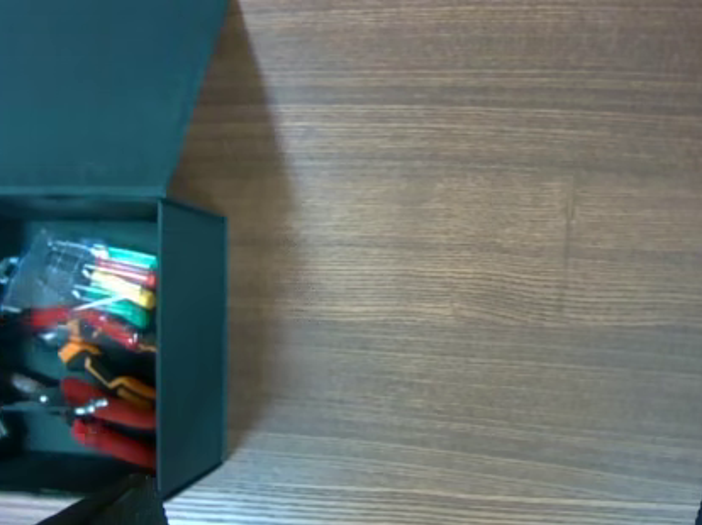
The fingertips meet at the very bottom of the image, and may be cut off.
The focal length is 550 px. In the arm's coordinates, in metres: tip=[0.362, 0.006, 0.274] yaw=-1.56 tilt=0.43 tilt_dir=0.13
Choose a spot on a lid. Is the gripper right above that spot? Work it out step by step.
Lid: at (48, 110)
Going straight down, the gripper lands at: (456, 352)
Error right in the picture ≈ -0.260 m
Error up in the picture ≈ 0.155 m
Picture right, in the arm's axes = (cos(yaw), sin(yaw)) = (cos(-1.56), sin(-1.56)) = (0.011, -1.000)
Picture up, in the arm's axes = (-sin(yaw), cos(yaw)) = (1.000, 0.011)
Move = error right × picture right + error up × picture up = -0.260 × (0.011, -1.000) + 0.155 × (1.000, 0.011) = (0.152, 0.262) m
Goal = tip + move = (0.362, 0.006) + (0.152, 0.262) = (0.514, 0.268) m
Length of the move = √(0.152² + 0.262²) = 0.303 m
Lined up (within 0.02 m)? 0.303 ≥ 0.02, so no
